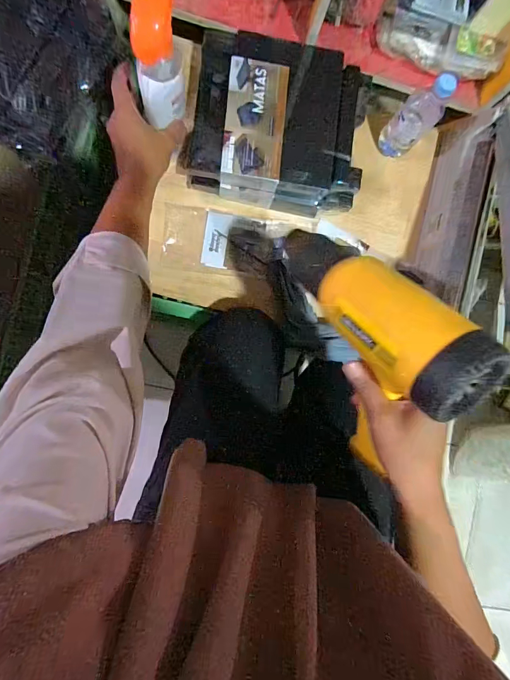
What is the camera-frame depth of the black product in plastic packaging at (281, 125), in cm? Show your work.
Opposite edges: (270, 37), (270, 209)
Actual size across the line of sight: about 25.7 cm
Apparent size = 209 - 37 = 172 px
Focal length: about 360 px
Depth = focal length * actual size / apparent size = 360 * 25.7 / 172 = 53.8 cm
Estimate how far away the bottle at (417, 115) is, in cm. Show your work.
Opposite edges: (454, 75), (383, 155)
Actual size across the line of sight: about 16.1 cm
Apparent size = sqrt((454 - 383)^2 + (155 - 75)^2) = 107 px
Depth = focal length * actual size / apparent size = 360 * 16.1 / 107 = 54.2 cm
